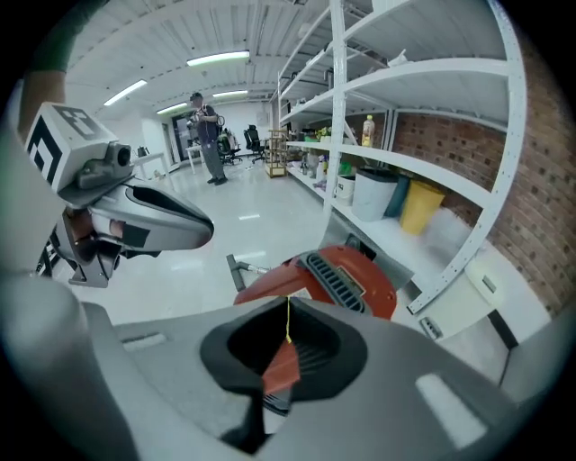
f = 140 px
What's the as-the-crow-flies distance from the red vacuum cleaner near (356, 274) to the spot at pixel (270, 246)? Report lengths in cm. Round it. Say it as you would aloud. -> seventy-eight centimetres
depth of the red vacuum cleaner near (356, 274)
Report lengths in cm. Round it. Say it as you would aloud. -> twenty centimetres
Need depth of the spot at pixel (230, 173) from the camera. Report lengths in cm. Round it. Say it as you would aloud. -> two hundred ninety-one centimetres
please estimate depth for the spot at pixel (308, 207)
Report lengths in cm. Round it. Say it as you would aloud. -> one hundred forty centimetres
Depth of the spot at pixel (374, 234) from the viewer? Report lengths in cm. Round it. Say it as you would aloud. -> seventy-one centimetres
